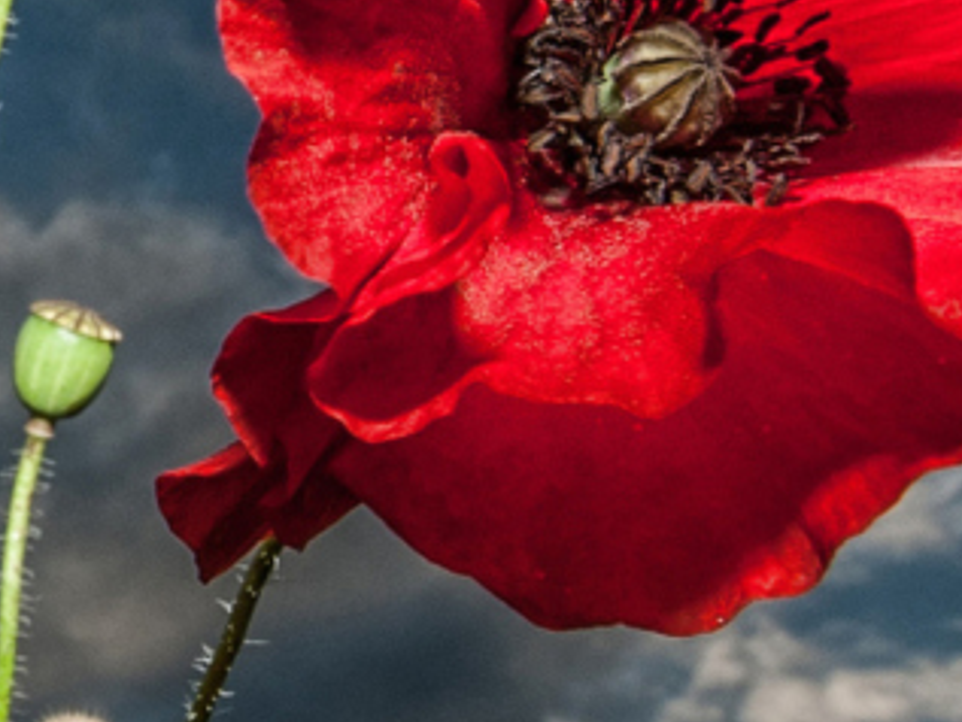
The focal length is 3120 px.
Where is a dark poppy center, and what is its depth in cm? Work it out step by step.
Location: (675, 86)
Edges: (517, 104), (839, 65)
Apparent size = √((839 − 517)² + (104 − 65)²) = 324 px
Physical size ≈ 2.0 cm
Distance from the camera = focal length × physical size / apparent size = 3120 × 2.0 / 324 = 19.3 cm
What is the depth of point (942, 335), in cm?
16.7
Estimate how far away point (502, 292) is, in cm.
16.6
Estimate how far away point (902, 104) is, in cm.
19.7
